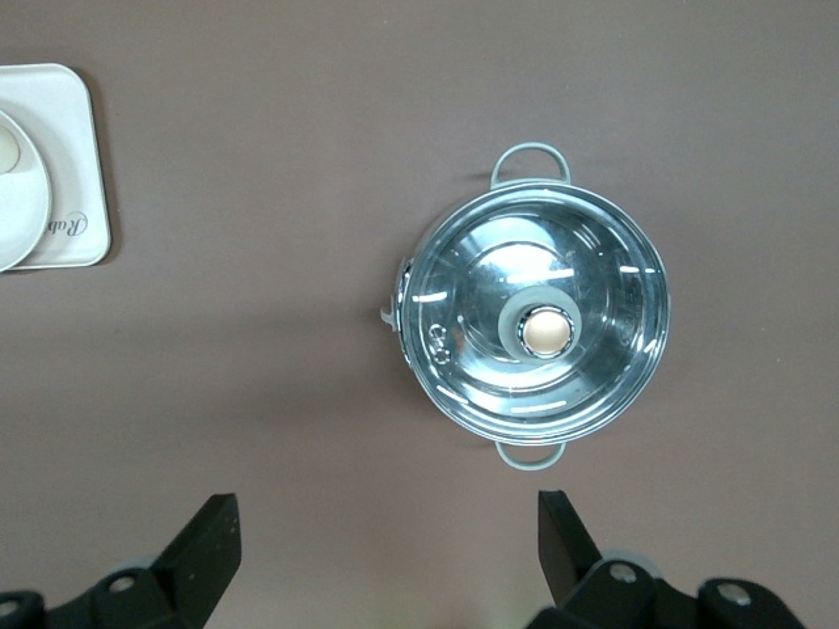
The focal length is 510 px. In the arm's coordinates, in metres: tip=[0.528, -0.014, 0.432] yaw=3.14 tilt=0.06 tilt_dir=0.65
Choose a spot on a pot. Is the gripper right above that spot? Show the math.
Pot: pixel (528, 315)
Where the gripper would land: (426, 323)
Offset right in the picture ≈ 0.087 m
Offset up in the picture ≈ 0.021 m
Picture right, in the arm's axes = (cos(yaw), sin(yaw)) = (cos(3.14), sin(3.14)) = (-1.000, 0.002)
Picture up, in the arm's axes = (-sin(yaw), cos(yaw)) = (-0.002, -1.000)
Move = offset right · picture right + offset up · picture up = 0.087 · (-1.000, 0.002) + 0.021 · (-0.002, -1.000) = (-0.087, -0.021) m
New position = tip + move = (0.528, -0.014) + (-0.087, -0.021) = (0.441, -0.035) m
Length of the move = √((-0.087)² + (-0.021)²) = 0.089 m
Lined up (within 0.02 m)? 0.089 ≥ 0.02, so no
